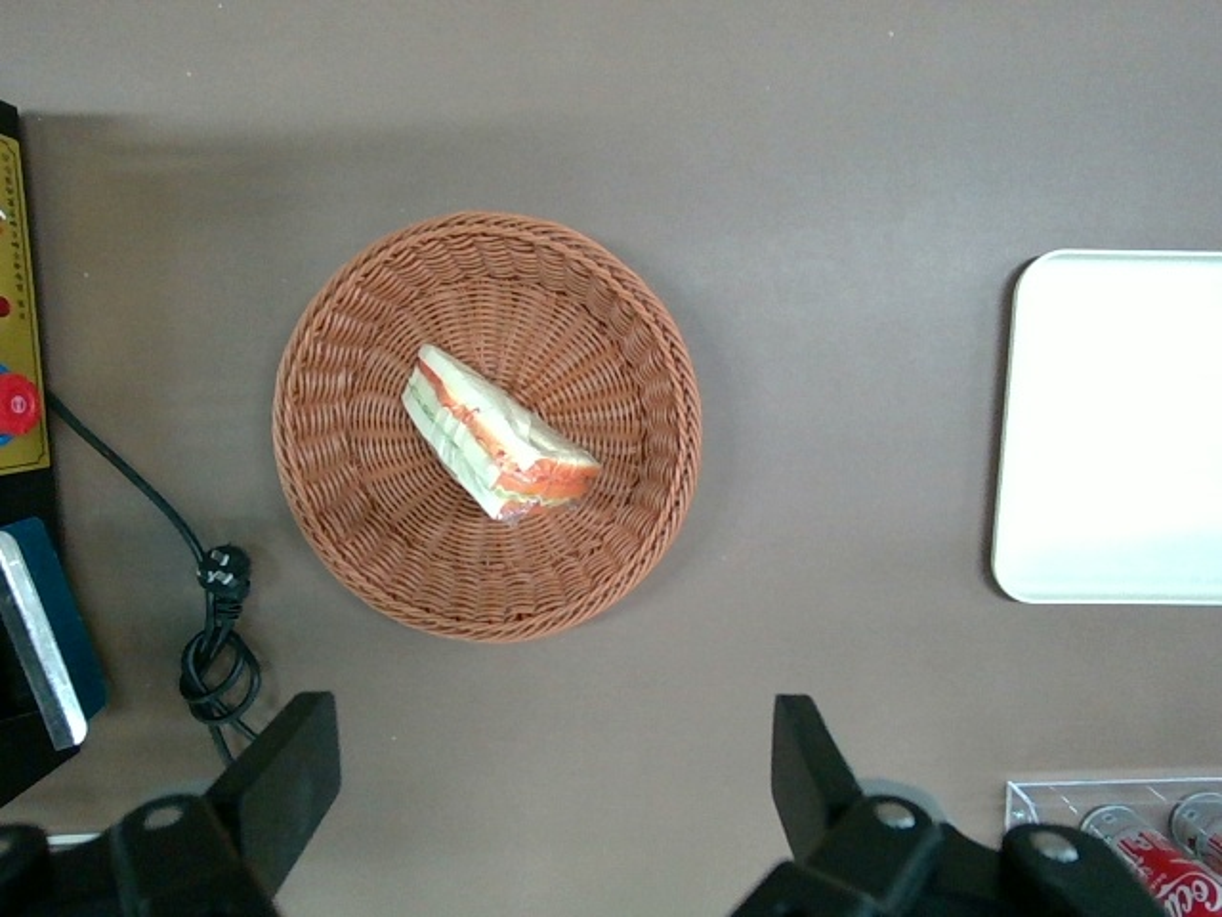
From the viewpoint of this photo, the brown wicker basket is 53.0 cm away.
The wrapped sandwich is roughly 6.2 cm across.
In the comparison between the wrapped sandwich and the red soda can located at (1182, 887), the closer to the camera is the wrapped sandwich.
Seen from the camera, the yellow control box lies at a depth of 50.9 cm.
